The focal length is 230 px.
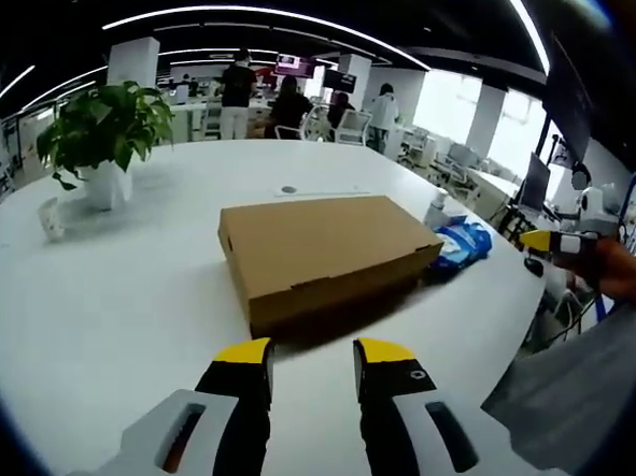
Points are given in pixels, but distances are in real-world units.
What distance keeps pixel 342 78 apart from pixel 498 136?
3.37m

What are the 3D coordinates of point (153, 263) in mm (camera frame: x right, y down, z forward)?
(-261, 40, 290)

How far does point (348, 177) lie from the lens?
0.72 metres

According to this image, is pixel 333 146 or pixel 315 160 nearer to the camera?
pixel 315 160

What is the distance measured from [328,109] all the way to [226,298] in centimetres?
365.3

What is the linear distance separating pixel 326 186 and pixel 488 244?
47.4 cm

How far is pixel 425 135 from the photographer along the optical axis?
12.618ft

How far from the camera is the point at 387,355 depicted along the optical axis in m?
0.09

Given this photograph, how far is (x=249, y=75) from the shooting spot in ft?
6.93

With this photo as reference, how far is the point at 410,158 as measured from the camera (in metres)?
4.06

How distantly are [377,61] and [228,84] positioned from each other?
5.57m

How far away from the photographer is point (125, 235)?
0.32m

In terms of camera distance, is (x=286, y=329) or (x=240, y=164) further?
(x=240, y=164)

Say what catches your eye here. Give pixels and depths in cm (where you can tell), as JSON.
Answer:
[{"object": "brown cardboard shoe box", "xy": [324, 254], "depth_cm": 24.3}, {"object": "potted plant", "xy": [103, 135]}, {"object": "small cup", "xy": [54, 216]}, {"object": "white table", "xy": [103, 286]}]

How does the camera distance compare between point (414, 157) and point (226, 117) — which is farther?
point (414, 157)

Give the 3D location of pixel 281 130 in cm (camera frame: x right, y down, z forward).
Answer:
(-43.5, -128.8, 248.4)

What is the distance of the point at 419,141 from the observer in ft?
12.97

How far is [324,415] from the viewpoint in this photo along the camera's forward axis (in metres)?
0.18
